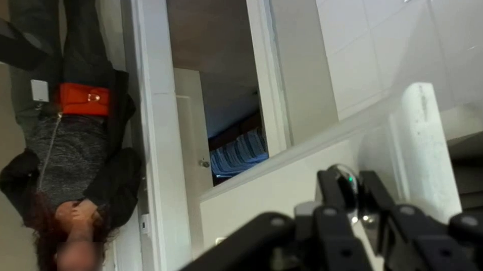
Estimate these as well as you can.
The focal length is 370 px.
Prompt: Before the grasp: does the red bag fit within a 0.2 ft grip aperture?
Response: nope

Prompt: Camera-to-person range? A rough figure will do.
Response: The camera is 5 ft from the person.

